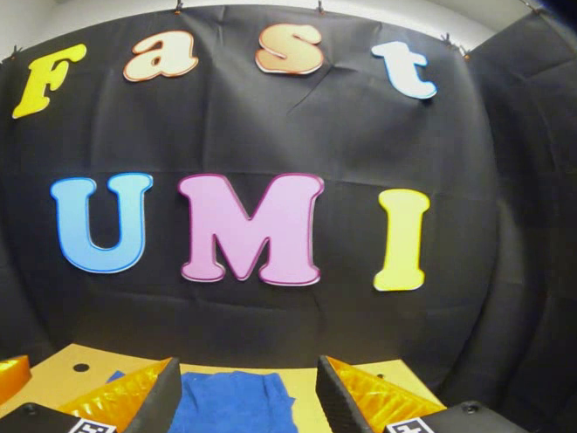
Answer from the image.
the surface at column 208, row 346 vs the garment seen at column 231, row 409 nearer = garment seen at column 231, row 409
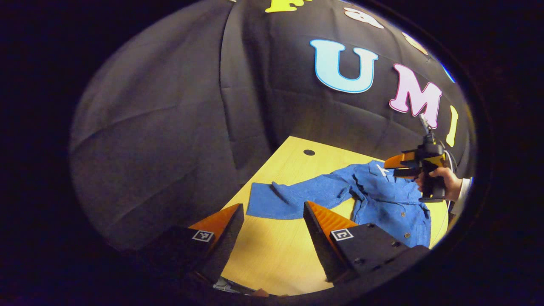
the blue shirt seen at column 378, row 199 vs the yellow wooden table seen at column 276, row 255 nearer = yellow wooden table
